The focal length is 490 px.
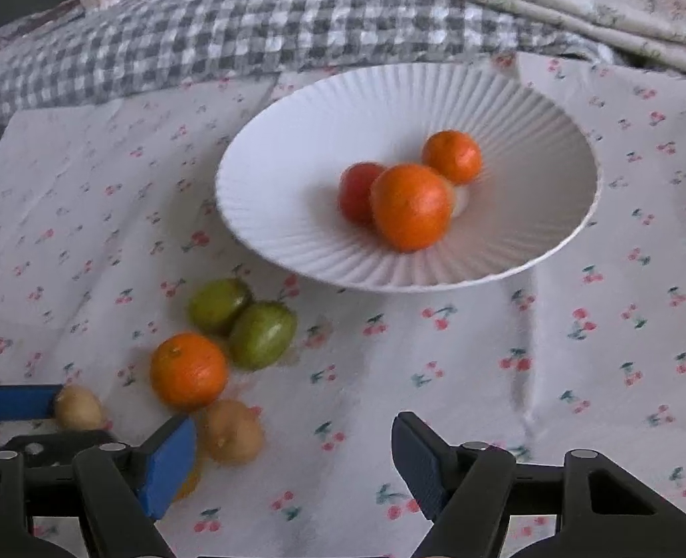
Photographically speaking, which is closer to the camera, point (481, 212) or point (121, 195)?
point (481, 212)

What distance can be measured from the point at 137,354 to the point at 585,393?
0.732 ft

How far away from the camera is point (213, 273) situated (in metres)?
0.28

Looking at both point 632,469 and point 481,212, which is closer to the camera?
point 632,469

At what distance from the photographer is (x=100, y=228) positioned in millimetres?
338

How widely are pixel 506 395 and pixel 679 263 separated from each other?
131 mm

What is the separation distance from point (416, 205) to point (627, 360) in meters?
0.12

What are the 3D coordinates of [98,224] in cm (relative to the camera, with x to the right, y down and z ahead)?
(-18.3, -4.3, 34.2)

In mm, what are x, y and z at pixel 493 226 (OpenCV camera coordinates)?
(78, -28, 249)

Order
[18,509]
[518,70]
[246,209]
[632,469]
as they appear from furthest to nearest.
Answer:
[518,70], [246,209], [632,469], [18,509]

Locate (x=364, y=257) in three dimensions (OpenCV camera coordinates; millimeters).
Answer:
(10, -10, 238)

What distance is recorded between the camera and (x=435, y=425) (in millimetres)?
197

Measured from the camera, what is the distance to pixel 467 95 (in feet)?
1.03

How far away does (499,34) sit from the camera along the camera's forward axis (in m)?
0.38

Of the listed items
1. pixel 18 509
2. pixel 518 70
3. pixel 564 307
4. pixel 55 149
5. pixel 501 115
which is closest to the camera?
pixel 18 509

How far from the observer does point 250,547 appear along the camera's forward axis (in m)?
0.17

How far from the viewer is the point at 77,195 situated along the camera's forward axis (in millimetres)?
375

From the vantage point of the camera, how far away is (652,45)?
0.34m

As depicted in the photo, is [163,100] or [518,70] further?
[163,100]

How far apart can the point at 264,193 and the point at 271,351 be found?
98mm

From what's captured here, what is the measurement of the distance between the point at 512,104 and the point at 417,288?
0.572ft

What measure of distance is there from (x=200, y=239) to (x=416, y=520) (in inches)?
8.32

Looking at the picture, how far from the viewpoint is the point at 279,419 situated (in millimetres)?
211
